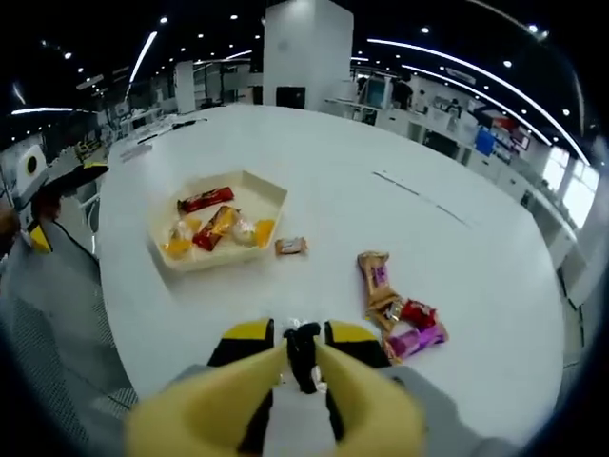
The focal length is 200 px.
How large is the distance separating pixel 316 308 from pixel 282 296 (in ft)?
0.13

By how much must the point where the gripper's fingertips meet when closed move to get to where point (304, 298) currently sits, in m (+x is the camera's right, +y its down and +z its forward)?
(-0.009, 0.016, 0.080)

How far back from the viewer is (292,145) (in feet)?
1.84

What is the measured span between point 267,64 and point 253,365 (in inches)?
142.27

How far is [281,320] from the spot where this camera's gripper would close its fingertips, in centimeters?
7.5

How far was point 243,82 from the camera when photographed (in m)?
4.42

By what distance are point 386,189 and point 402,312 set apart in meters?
0.28

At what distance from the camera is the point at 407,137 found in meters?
1.93

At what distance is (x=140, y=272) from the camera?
0.671 ft

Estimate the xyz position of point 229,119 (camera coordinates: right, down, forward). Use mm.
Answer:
(-386, -604, 909)

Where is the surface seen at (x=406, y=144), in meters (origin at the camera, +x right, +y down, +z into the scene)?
(0.467, -0.391, 0.745)

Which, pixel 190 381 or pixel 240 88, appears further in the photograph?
pixel 240 88

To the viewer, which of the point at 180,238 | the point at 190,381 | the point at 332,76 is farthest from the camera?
the point at 332,76

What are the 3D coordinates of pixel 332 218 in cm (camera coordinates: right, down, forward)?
(4.8, -2.1, 30.9)

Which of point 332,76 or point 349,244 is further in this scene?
point 332,76

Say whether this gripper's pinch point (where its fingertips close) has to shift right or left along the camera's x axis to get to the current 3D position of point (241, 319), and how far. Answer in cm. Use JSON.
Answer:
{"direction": "left", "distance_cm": 7.2}

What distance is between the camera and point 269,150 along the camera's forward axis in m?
0.52

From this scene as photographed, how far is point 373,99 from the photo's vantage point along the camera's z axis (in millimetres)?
1898

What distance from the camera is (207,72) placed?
4.04m

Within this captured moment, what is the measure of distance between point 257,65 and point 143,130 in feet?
9.04

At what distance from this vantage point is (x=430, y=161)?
61.1 cm

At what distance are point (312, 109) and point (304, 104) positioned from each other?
0.510ft

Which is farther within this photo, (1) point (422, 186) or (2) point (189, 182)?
(1) point (422, 186)

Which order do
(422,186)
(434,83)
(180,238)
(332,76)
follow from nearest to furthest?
1. (180,238)
2. (422,186)
3. (332,76)
4. (434,83)

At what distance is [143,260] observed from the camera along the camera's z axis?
220 mm

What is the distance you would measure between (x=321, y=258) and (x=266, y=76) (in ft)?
11.38

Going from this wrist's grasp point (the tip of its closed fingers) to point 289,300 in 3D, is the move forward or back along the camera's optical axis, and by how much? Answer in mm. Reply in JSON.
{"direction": "forward", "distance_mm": 77}
